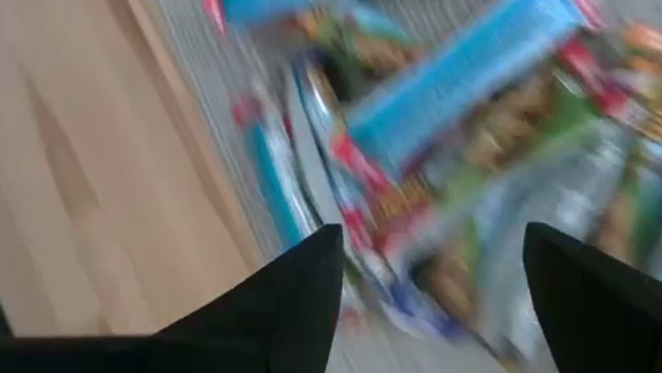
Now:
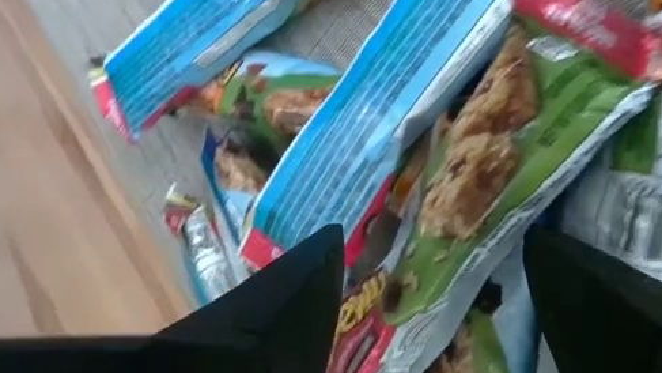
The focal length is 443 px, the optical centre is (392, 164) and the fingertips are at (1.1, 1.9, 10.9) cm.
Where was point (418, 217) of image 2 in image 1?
[463, 155]
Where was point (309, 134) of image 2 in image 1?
[407, 82]
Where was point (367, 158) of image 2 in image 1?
[440, 110]
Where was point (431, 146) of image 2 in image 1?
[479, 114]
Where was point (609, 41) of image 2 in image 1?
[598, 90]
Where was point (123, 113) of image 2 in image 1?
[224, 13]
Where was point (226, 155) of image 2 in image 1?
[313, 72]
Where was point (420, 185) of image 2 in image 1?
[470, 137]
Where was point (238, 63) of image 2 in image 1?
[334, 5]
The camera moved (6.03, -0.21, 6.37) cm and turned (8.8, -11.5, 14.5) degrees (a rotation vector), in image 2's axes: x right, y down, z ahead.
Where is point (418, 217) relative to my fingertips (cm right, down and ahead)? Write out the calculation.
In image 1: (463, 155)
Lens distortion: small
Without the rotation = (463, 155) rotated by (-8.8, 11.5, -14.5) degrees = (562, 194)
Disparity in x = 562 - 418 = 144 px
Pixels from centre = 562 - 392 = 170 px
Depth = (focal length × move right - pixels from centre × move ahead) / disparity = (443 × 6.03 - 170 × 6.37) / 144 = (2671.29 - 1082.9) / 144 = 1588.39 / 144 = 11.0 cm
Right of the camera = (x - centre x) × depth / focal length = (418 - 392) × 11.0 / 443 = 0.6 cm
Down from the camera = (y - centre y) × depth / focal length = (217 - 164) × 11.0 / 443 = 1.3 cm
From the fingertips = (right, down, depth) - fingertips = (0.6, 1.3, 11.0) - (1.1, 1.9, 10.9) = (-0.5, -0.6, 0.1) cm
Would closing now pinch that exact spot? yes
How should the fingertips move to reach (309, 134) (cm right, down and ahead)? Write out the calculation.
In image 1: (407, 82)
Lens distortion: small
Without the rotation = (407, 82) rotated by (-8.8, 11.5, -14.5) degrees = (483, 137)
Disparity in x = 483 - 309 = 174 px
Pixels from centre = 483 - 392 = 91 px
Depth = (focal length × move right - pixels from centre × move ahead) / disparity = (443 × 6.03 - 91 × 6.37) / 174 = (2671.29 - 579.67) / 174 = 2091.62 / 174 = 12.0 cm
Right of the camera = (x - centre x) × depth / focal length = (309 - 392) × 12.0 / 443 = -2.2 cm
Down from the camera = (y - centre y) × depth / focal length = (134 - 164) × 12.0 / 443 = -0.8 cm
From the fingertips = (right, down, depth) - fingertips = (-2.2, -0.8, 12.0) - (1.1, 1.9, 10.9) = (-3.3, -2.7, 1.1) cm
Would closing now pinch that exact spot? no
